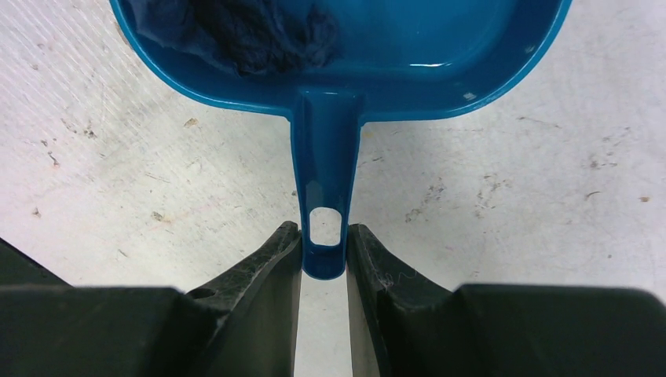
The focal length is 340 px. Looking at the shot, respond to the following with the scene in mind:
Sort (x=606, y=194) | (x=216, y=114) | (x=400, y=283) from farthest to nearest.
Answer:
(x=606, y=194) → (x=216, y=114) → (x=400, y=283)

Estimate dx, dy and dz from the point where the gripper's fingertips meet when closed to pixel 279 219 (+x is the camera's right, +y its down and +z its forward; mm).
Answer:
(-25, -1, 43)

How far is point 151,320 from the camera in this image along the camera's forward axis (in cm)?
3.3

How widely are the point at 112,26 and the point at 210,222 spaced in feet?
0.345

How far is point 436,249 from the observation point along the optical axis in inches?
8.01

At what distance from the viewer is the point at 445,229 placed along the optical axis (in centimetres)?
19.5

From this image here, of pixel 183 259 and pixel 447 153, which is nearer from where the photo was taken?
pixel 447 153

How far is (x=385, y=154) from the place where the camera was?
16.8cm

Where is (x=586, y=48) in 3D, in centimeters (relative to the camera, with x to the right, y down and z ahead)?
(10.5, -5.7, 13.8)

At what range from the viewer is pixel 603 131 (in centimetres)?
15.9

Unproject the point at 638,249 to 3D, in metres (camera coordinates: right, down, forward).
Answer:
(0.184, 0.037, 0.201)

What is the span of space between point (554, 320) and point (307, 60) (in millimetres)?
99

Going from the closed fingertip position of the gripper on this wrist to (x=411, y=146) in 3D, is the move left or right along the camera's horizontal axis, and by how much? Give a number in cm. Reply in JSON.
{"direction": "right", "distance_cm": 4.2}

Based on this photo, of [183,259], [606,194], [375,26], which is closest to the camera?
[375,26]

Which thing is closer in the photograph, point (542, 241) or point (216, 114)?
point (216, 114)

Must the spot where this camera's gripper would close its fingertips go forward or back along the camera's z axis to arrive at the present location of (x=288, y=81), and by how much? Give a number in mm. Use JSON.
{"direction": "back", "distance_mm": 42}

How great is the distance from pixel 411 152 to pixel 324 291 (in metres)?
0.114

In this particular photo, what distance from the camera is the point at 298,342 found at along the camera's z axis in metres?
0.261

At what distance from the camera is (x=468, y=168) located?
0.563ft

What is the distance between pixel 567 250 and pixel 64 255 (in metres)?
0.310

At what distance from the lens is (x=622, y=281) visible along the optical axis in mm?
217

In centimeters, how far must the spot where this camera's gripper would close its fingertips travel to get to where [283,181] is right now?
4.2

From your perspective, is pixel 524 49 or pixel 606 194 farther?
pixel 606 194

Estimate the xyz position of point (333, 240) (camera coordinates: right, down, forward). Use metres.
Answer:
(0.001, 0.022, 0.141)

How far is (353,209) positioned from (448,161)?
0.055 metres

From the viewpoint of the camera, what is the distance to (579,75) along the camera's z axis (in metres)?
0.144

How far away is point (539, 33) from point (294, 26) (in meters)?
0.069
